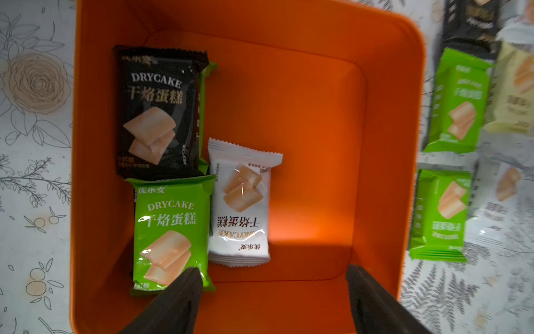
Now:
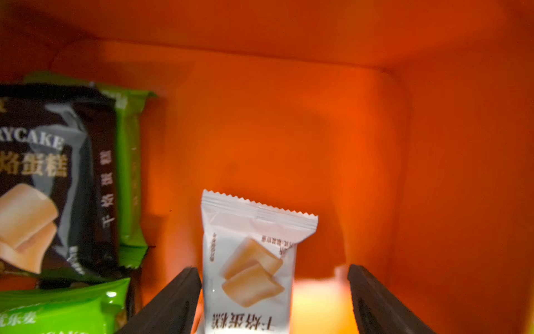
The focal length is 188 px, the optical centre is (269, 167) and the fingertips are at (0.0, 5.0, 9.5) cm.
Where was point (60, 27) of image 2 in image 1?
[162, 20]
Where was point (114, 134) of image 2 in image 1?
[199, 85]
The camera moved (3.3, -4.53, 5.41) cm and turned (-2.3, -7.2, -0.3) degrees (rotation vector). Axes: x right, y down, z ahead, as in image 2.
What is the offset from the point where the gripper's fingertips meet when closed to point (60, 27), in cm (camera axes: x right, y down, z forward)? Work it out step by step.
In image 1: (162, 20)
Lens distortion: small
Without the rotation = (162, 20) rotated by (2.3, 7.2, 0.3) degrees = (189, 16)
Disparity in x = 189 − 60 = 129 px
Pixels from centre = 189 − 269 = -80 px
Depth = (focal length × move right − pixels from centre × move ahead) ÷ disparity = (188 × 3.3 − (-80) × 5.41) ÷ 129 = (620.4 − (-432.8)) ÷ 129 = 1053.2 ÷ 129 = 8.2 cm
Right of the camera ≈ -9.2 cm
Down from the camera ≈ -5.7 cm
From the fingertips = (right, down, depth) − fingertips = (-9.2, -5.7, 8.2) − (0.0, 5.0, 9.5) = (-9.2, -10.7, -1.3) cm
Between the fingers? no
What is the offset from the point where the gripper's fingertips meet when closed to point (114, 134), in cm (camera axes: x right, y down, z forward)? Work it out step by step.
In image 1: (199, 85)
Lens distortion: small
Without the rotation = (199, 85) rotated by (2.3, 7.2, 0.3) degrees = (224, 79)
Disparity in x = 224 − 114 = 110 px
Pixels from centre = 224 − 269 = -45 px
Depth = (focal length × move right − pixels from centre × move ahead) ÷ disparity = (188 × 3.3 − (-45) × 5.41) ÷ 110 = (620.4 − (-243.45)) ÷ 110 = 863.85 ÷ 110 = 7.9 cm
Right of the camera = (x − centre x) × depth ÷ focal length = (114 − 269) × 7.9 ÷ 188 = -6.5 cm
Down from the camera = (y − centre y) × depth ÷ focal length = (134 − 167) × 7.9 ÷ 188 = -1.4 cm
From the fingertips = (right, down, depth) − fingertips = (-6.5, -1.4, 7.9) − (0.0, 5.0, 9.5) = (-6.5, -6.4, -1.6) cm
Between the fingers? no
